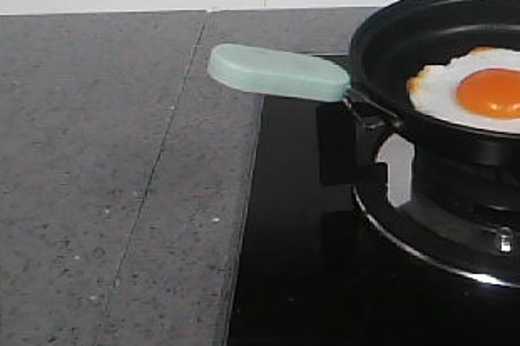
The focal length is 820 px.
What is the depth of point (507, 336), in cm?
35.7
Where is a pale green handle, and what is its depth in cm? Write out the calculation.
Position in the image: (254, 69)
Opposite edges: (209, 63), (350, 83)
Apparent size = √((350 - 209)² + (83 - 63)²) = 142 px
Actual size ≈ 6.3 cm
Depth = focal length × actual size / apparent size = 820 × 6.3 / 142 = 36.4 cm
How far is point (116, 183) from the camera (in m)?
0.48
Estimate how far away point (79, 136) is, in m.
0.53
